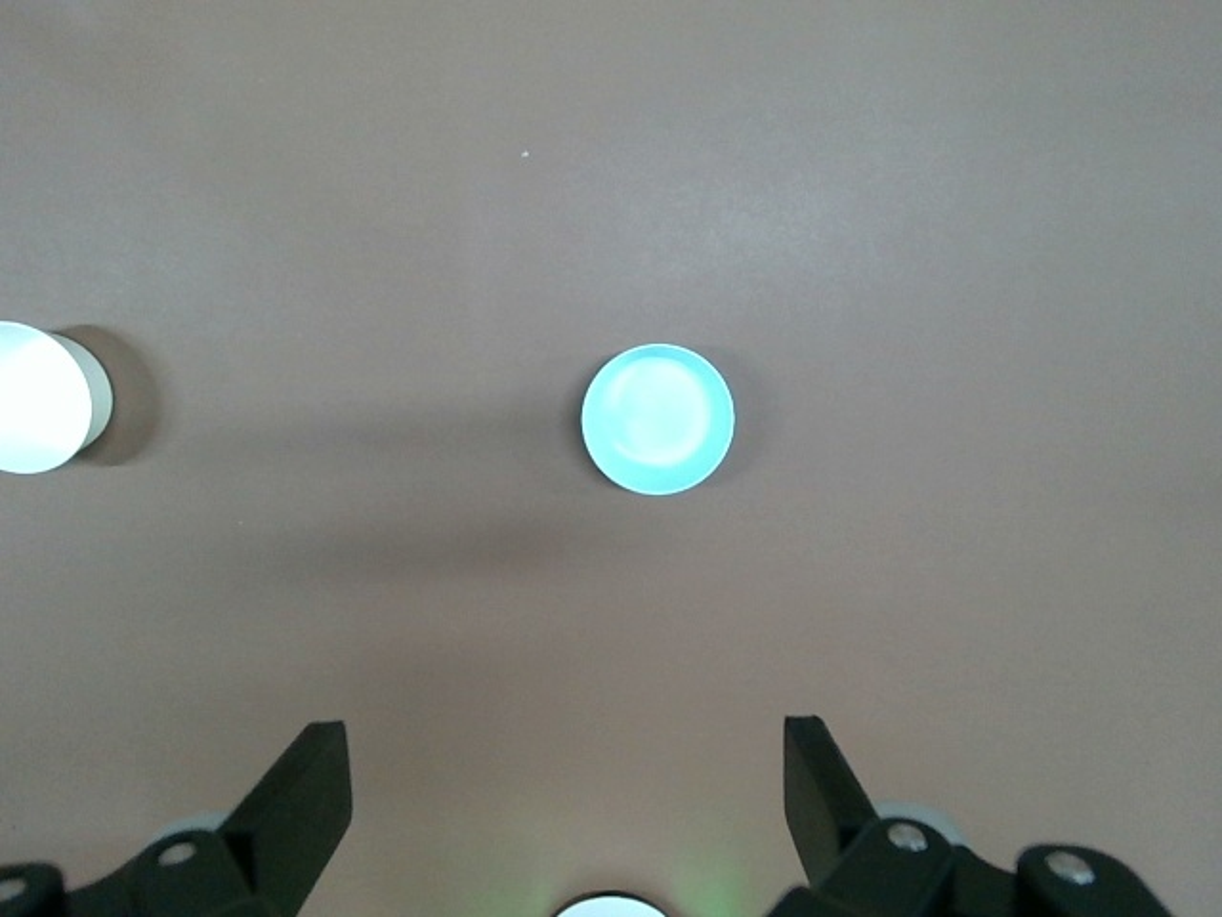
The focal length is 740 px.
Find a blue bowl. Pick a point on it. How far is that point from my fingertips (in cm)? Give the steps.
Where the fingertips would meet: at (567, 730), depth ≈ 16.4 cm
Blue bowl: at (659, 405), depth ≈ 61.2 cm
Ahead = object depth - fingertip depth = 61.2 - 16.4 = 44.8 cm
Right of the fingertips ≈ 4.7 cm
Down from the fingertips ≈ -10.6 cm
Distance = sqrt(ahead^2 + right^2 + down^2) = sqrt(44.8^2 + 4.7^2 + (-10.6)^2) = 46.3 cm
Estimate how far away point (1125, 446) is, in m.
0.63
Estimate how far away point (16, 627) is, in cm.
67.2
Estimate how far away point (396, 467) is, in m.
0.64
